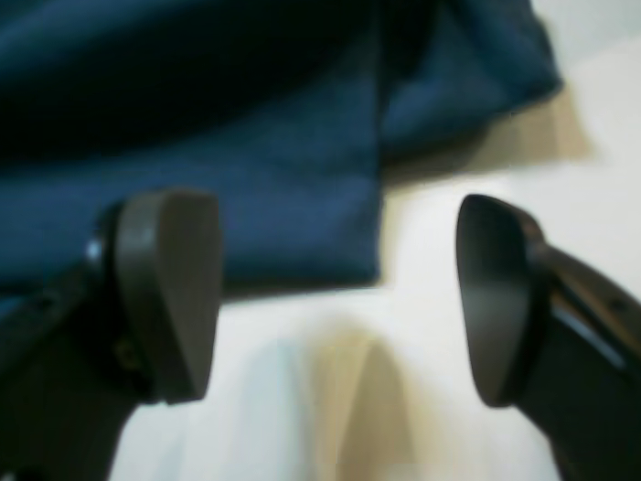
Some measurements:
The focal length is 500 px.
[INFO] sensor-to-point (453, 201) distance (meters): 0.162
[INFO] point (310, 468) depth value (meters): 0.134
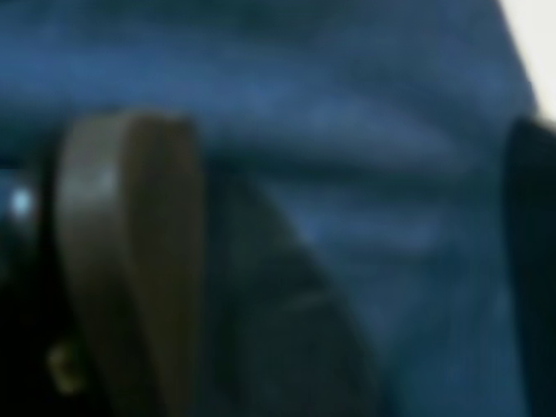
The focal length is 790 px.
[INFO] sensor-to-point (105, 308) distance (meters): 0.086
[INFO] point (111, 221) depth value (meters): 0.083
